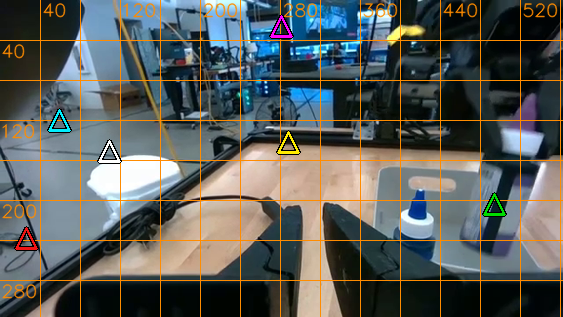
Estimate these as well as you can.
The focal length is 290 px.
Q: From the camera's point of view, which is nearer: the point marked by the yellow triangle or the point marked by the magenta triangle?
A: the point marked by the yellow triangle
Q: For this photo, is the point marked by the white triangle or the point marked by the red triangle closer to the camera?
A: the point marked by the red triangle
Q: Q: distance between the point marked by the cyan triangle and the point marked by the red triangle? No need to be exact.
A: 415 cm
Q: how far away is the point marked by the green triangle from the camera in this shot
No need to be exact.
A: 22 cm
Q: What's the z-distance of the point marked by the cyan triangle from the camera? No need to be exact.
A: 499 cm
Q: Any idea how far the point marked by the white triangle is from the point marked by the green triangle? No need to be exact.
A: 375 cm
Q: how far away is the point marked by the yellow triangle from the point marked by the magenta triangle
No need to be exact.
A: 66 cm
